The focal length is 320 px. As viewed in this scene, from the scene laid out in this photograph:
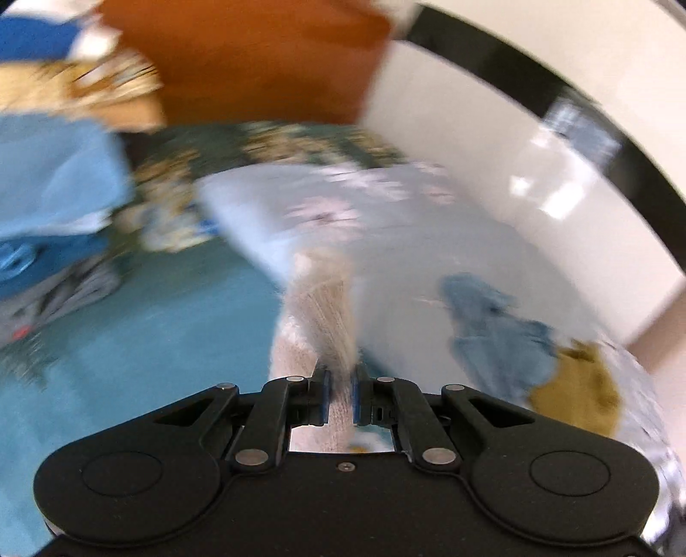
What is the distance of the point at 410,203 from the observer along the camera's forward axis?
0.892m

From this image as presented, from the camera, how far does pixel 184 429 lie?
64mm

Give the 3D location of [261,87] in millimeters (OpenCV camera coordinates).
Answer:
(-265, -609, 830)

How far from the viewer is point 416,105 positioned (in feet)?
4.829

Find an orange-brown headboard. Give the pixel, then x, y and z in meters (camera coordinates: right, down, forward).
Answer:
(257, 56), at (-0.260, -0.657, 0.724)

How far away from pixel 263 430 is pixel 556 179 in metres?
1.667

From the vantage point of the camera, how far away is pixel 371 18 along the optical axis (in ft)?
3.151

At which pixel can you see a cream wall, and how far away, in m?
[535, 180], 1.317 m

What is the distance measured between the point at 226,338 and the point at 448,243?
63.3 centimetres

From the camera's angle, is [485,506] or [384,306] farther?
[384,306]

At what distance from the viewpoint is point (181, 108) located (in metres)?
0.657

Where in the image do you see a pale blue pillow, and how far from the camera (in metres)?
(386, 223), 0.659 metres

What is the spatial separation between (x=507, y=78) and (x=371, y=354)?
154.5cm

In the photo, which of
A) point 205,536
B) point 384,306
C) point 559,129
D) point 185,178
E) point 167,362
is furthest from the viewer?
point 559,129

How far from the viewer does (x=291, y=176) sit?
0.610 meters

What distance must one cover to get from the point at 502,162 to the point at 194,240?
145.6 centimetres

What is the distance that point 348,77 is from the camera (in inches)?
43.78

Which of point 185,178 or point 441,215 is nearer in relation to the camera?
point 185,178

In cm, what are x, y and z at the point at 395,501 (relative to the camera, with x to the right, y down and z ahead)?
(0.9, 3.9, 4.8)

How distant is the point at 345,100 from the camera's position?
47.70 inches

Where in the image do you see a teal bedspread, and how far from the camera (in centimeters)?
(163, 342), 32.6 centimeters
